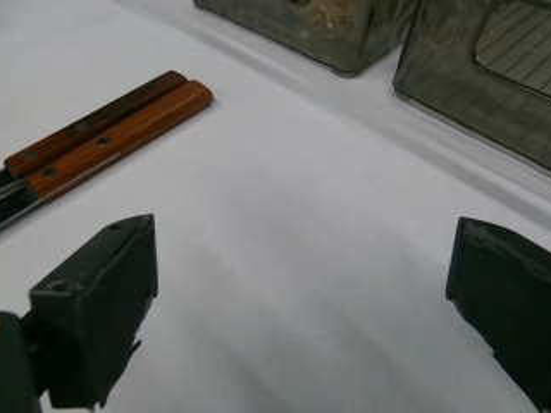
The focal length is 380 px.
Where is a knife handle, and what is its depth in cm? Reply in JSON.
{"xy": [24, 162], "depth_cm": 16.5}
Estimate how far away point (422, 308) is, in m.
0.130
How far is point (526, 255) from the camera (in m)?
0.073
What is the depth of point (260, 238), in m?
0.150
